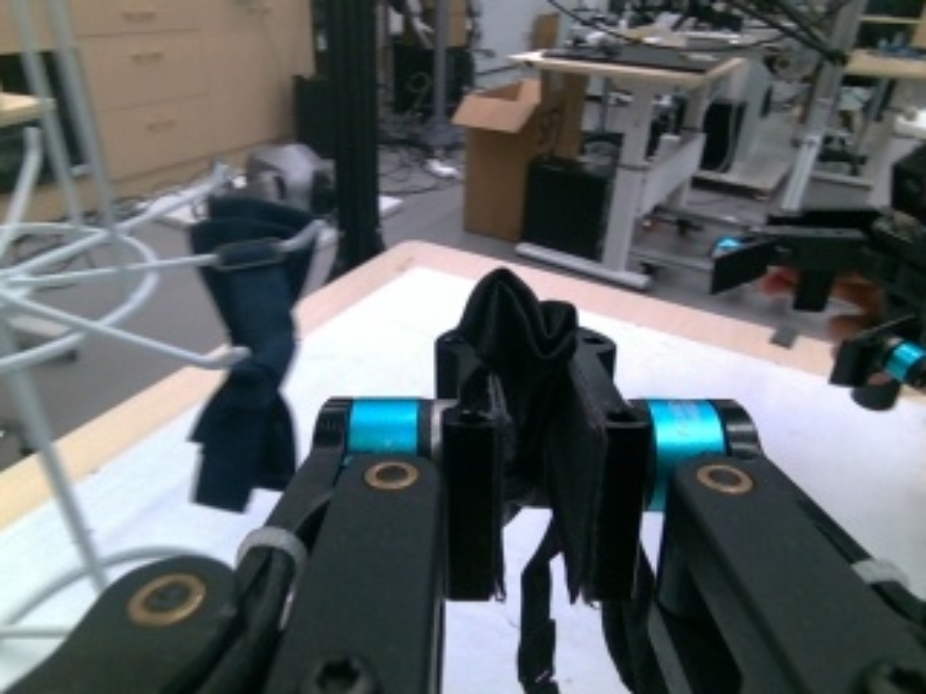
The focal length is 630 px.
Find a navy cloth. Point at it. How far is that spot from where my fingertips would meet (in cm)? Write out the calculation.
Where the fingertips would meet: at (511, 388), depth ≈ 11.4 cm
Navy cloth: at (256, 281), depth ≈ 20.5 cm
Ahead = object depth - fingertip depth = 20.5 - 11.4 = 9.1 cm
Right of the fingertips ≈ -7.5 cm
Down from the fingertips ≈ -2.9 cm
Total distance = √(ahead² + right² + down²) = √(9.1² + (-7.5)² + (-2.9)²) = 12.1 cm
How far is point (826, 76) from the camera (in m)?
1.969
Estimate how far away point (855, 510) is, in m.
0.408
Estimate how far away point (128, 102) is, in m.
2.547
